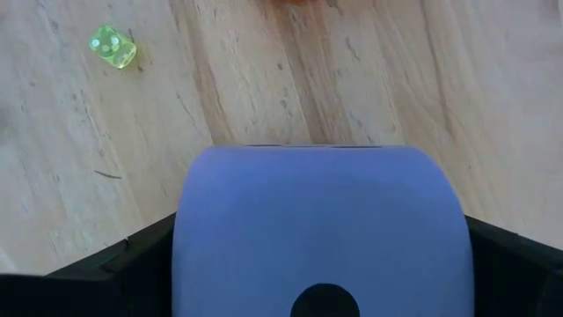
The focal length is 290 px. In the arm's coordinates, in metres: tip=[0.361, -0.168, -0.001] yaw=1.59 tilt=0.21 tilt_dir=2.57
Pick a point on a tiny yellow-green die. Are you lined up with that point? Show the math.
Tiny yellow-green die: pixel (113, 46)
Going straight down, the gripper lands at: (310, 210)
Gap right in the picture ≈ -0.067 m
Gap up in the picture ≈ 0.060 m
Picture right, in the arm's axes = (cos(yaw), sin(yaw)) = (cos(1.59), sin(1.59)) = (-0.019, 1.000)
Picture up, in the arm's axes = (-sin(yaw), cos(yaw)) = (-1.000, -0.019)
Move = gap right × picture right + gap up × picture up = -0.067 × (-0.019, 1.000) + 0.060 × (-1.000, -0.019) = (-0.059, -0.068) m
Goal = tip + move = (0.361, -0.168) + (-0.059, -0.068) = (0.302, -0.236) m
Distance to move = √((-0.059)² + (-0.068)²) = 0.090 m
Lined up (within 0.02 m)? 0.090 ≥ 0.02, so no
